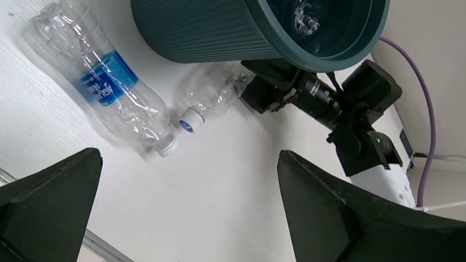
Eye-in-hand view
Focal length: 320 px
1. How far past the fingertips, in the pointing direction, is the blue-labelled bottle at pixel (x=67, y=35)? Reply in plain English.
Measured along the approach axis, the fingertips are short of the blue-labelled bottle at pixel (x=67, y=35) by 20.3 cm.
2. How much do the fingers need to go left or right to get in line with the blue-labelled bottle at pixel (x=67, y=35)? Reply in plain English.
Measured left/right from the fingertips, the blue-labelled bottle at pixel (x=67, y=35) sits 13.7 cm to the left.
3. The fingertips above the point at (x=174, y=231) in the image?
Yes.
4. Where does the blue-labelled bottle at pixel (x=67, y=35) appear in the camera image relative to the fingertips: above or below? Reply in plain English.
In the camera image, the blue-labelled bottle at pixel (x=67, y=35) is above the fingertips.
